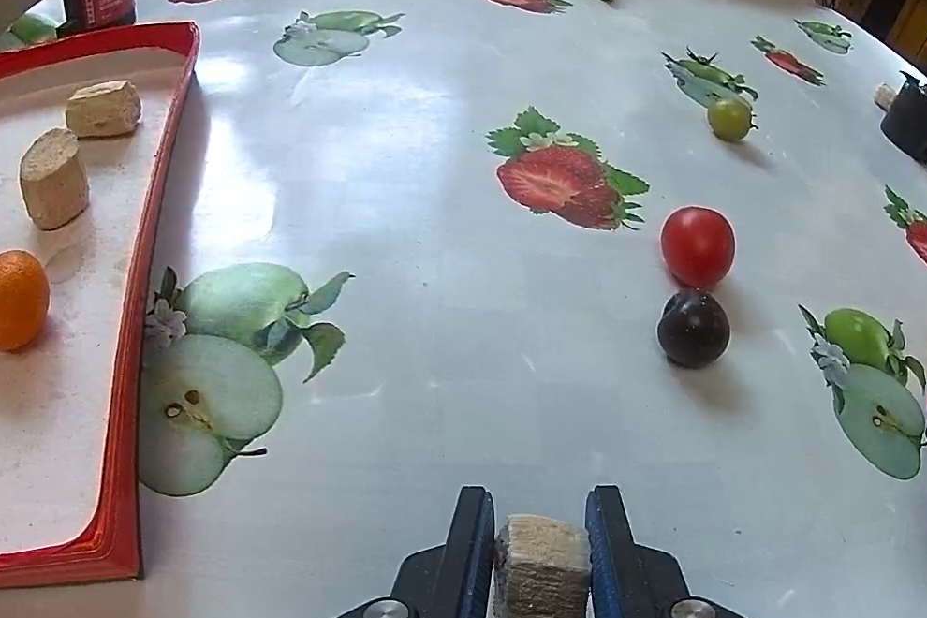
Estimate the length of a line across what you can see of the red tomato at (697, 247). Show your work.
Real size ~ 3.0 cm
Endpoints: (661, 243), (734, 252)
Apparent size = sqrt((734 - 661)**2 + (252 - 243)**2) = 74 px
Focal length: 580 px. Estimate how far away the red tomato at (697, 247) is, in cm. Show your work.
Distance from the camera = focal length * real size / apparent size = 580 * 3.0 / 74 = 23.5 cm
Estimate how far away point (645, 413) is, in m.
0.194
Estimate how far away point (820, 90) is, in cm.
44.9
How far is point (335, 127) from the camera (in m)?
0.254
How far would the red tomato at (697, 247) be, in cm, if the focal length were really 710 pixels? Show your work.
Distance from the camera = focal length * real size / apparent size = 710 * 3.0 / 74 = 28.8 cm
